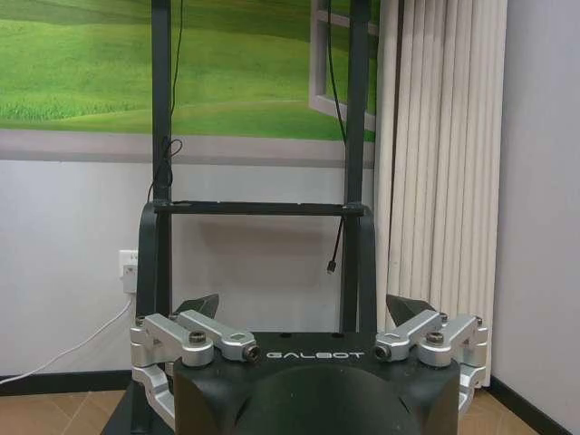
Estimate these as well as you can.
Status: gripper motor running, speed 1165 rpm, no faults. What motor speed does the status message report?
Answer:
1165 rpm
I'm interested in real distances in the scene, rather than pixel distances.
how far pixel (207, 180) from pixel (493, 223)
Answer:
85.6 centimetres
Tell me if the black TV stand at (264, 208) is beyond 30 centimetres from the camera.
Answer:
yes
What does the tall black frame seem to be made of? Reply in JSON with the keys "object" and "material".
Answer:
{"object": "tall black frame", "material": "metal"}
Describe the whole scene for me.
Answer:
A gripper with silver metal linkages and a black body is at the bottom of the view, facing a tall black metal frame with cables hanging from it. Behind the frame is a pale wall with a picture of green grassland, and a cream curtain hangs to the right. A white cord runs from a socket on the left, and some brown floor is visible.
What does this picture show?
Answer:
It shows a robot gripper in front of a black stand in a room with a green landscape mural and a cream curtain.
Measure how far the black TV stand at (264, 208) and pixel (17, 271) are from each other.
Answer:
77.1 centimetres
